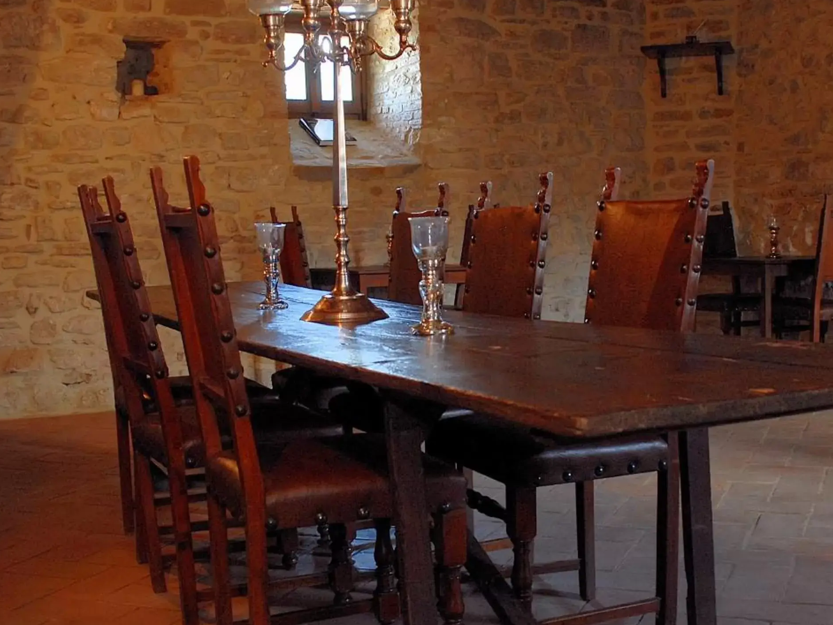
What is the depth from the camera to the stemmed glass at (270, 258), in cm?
358.4
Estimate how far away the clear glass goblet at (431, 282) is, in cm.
242.8
